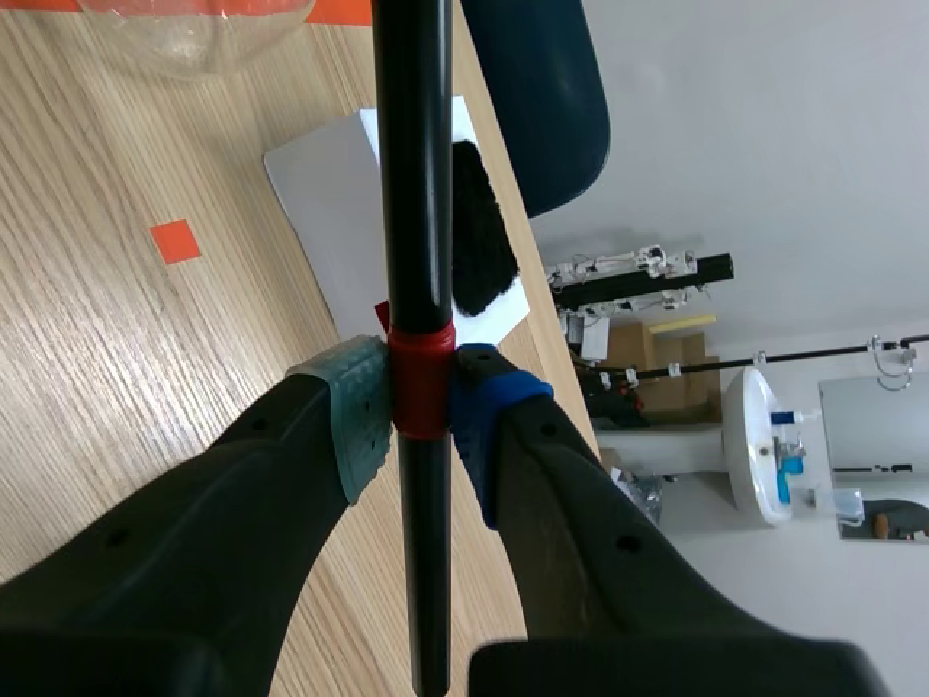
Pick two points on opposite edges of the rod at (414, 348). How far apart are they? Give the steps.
Physical size: about 1.3 cm
Opposite edges: (389, 348), (453, 348)
Size in pixels = 453 - 389 = 64 px
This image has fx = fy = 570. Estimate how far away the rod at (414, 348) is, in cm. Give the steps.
Distance = focal length * physical size / size in pixels = 570 * 1.3 / 64 = 11.6 cm
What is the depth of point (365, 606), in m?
0.354
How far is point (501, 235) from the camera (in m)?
0.374
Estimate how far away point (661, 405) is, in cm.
255.4
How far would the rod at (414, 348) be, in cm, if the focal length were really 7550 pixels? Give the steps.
Distance = focal length * physical size / size in pixels = 7550 * 1.3 / 64 = 153.4 cm
